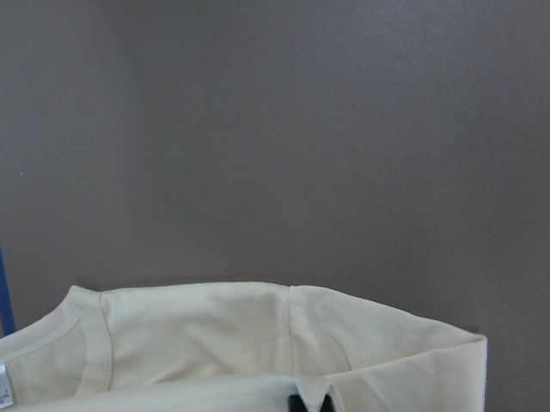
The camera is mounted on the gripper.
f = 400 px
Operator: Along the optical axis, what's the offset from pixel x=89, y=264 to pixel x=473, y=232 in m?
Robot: -0.049 metres
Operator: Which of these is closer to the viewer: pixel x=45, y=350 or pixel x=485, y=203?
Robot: pixel x=485, y=203
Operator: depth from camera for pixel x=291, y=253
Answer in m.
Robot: 0.217 metres
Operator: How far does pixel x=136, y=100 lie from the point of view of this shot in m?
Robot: 0.241 metres
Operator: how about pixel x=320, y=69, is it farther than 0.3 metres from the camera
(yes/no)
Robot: no
